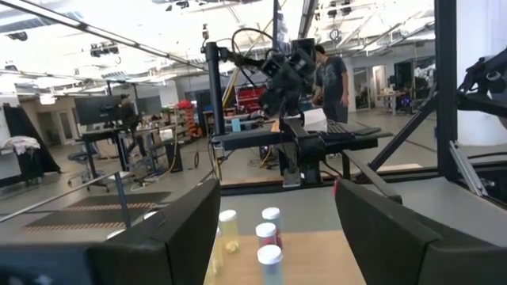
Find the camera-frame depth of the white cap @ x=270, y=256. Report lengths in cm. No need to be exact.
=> 26 cm
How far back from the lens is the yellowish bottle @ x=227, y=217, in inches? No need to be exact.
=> 15 in
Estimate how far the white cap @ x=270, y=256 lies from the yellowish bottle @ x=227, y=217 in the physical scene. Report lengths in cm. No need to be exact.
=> 13 cm
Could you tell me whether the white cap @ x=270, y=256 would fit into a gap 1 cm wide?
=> nope
